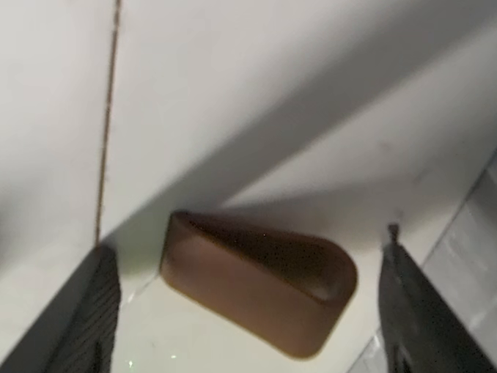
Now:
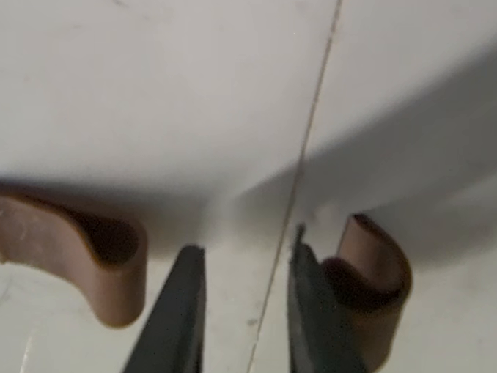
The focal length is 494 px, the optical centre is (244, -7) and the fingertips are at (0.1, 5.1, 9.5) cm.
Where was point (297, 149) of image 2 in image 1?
[96, 156]
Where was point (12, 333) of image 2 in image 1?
out of view
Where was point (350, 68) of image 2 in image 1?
[146, 65]
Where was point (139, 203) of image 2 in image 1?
out of view
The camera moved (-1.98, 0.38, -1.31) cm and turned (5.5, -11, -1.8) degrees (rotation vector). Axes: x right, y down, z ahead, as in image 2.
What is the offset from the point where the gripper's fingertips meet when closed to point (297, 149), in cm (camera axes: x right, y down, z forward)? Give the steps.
In image 1: (96, 156)
Lens distortion: small
Corrected for the turn = (96, 156) rotated by (-5.5, 11, 1.8) degrees = (186, 200)
Disparity in x = 186 - 297 = -111 px
Pixels from centre = 186 - 244 = -58 px
Depth = (focal length × move right - pixels from centre × move ahead) / disparity = (494 × (-1.98) - (-58) × (-1.31)) / (-111) = (-978.12 - 75.98) / (-111) = -1054.1 / (-111) = 9.5 cm
Right of the camera ≈ 1.0 cm
Down from the camera ≈ 2.8 cm
From the fingertips = (right, down, depth) - fingertips = (1.0, 2.8, 9.5) - (0.1, 5.1, 9.5) = (0.9, -2.3, 0.0) cm
Between the fingers? no
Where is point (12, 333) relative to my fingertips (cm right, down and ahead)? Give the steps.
In image 1: out of view, so can't triangulate
Depth by eye ≈ 12.3 cm
Right of the camera ≈ -5.8 cm
Down from the camera ≈ 7.9 cm
From the fingertips = (right, down, depth) - fingertips = (-5.8, 7.9, 12.3) - (0.1, 5.1, 9.5) = (-5.9, 2.8, 2.8) cm
Between the fingers? no
